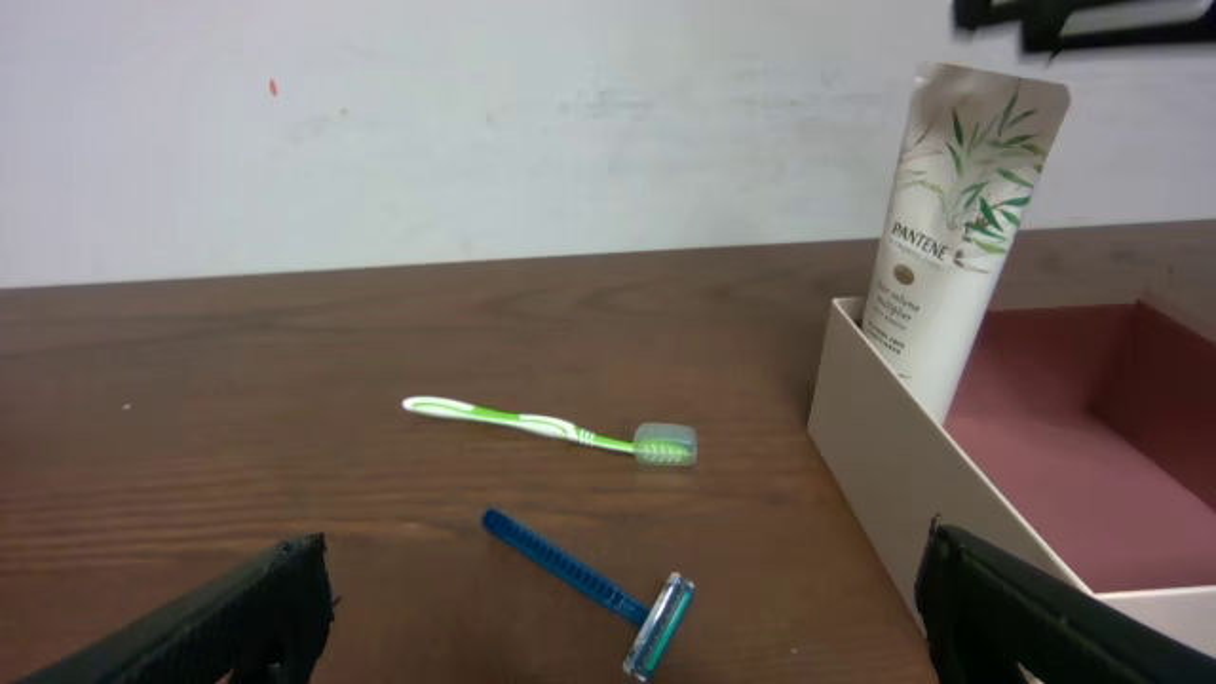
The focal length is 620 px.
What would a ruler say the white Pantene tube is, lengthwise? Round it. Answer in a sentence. It's about 13 cm long.
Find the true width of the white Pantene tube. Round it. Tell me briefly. Maybe 5 cm.
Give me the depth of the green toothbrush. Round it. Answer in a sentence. It's 36 cm away.
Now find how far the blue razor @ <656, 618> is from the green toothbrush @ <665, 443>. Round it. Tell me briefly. Best guess: 11 cm.
